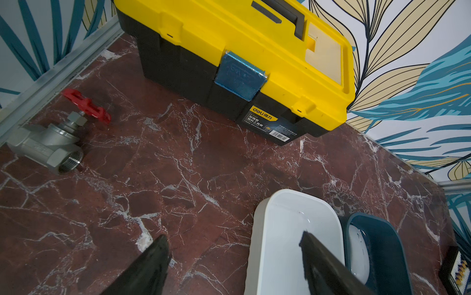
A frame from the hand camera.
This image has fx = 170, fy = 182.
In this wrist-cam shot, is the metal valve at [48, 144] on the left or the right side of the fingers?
left
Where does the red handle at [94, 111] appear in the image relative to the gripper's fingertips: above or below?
above
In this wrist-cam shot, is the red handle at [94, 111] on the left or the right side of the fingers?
left
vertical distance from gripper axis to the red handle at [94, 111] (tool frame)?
26 millimeters up
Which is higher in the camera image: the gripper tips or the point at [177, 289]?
the gripper tips
